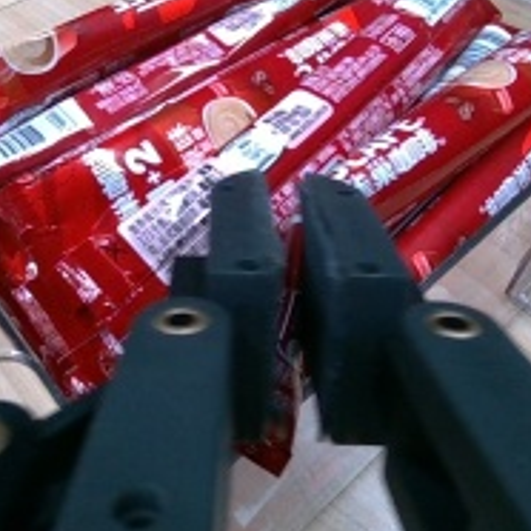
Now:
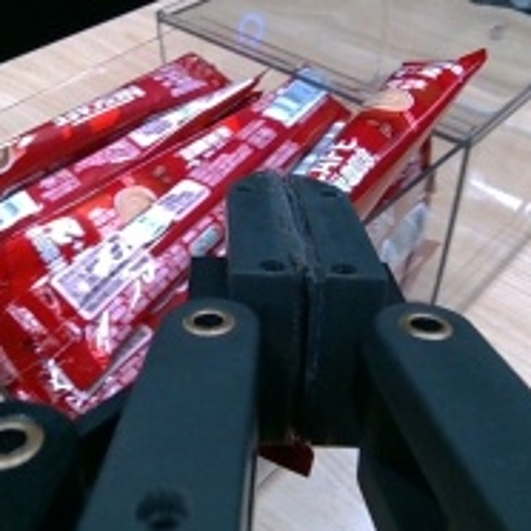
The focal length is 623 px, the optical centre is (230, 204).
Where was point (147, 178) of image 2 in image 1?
[243, 87]
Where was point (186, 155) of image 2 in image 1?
[293, 58]
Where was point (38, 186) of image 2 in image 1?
[91, 93]
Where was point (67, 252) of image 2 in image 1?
[139, 187]
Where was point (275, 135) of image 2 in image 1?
[414, 36]
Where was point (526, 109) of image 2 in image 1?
out of view
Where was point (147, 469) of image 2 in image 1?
on the gripper
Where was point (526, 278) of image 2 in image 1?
out of view
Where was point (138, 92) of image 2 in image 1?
out of view
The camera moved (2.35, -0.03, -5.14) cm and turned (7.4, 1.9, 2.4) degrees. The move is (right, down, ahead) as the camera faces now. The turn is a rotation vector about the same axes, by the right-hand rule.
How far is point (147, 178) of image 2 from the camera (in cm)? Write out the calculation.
In image 1: (243, 87)
Lens distortion: small
Corrected for the turn = (243, 87) rotated by (-7.4, -1.9, -2.4) degrees = (219, 169)
Disparity in x = 219 − 147 = 72 px
Pixels from centre = 219 − 230 = -11 px
Depth = (focal length × move right − pixels from centre × move ahead) ÷ disparity = (623 × 2.35 − (-11) × (-5.14)) ÷ 72 = (1464.05 − 56.54) ÷ 72 = 1407.51 ÷ 72 = 19.5 cm
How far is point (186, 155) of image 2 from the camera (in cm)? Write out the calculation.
In image 1: (293, 58)
Lens distortion: small
Corrected for the turn = (293, 58) rotated by (-7.4, -1.9, -2.4) degrees = (267, 139)
Disparity in x = 267 − 186 = 81 px
Pixels from centre = 267 − 230 = 37 px
Depth = (focal length × move right − pixels from centre × move ahead) ÷ disparity = (623 × 2.35 − 37 × (-5.14)) ÷ 81 = (1464.05 − (-190.18)) ÷ 81 = 1654.23 ÷ 81 = 20.4 cm
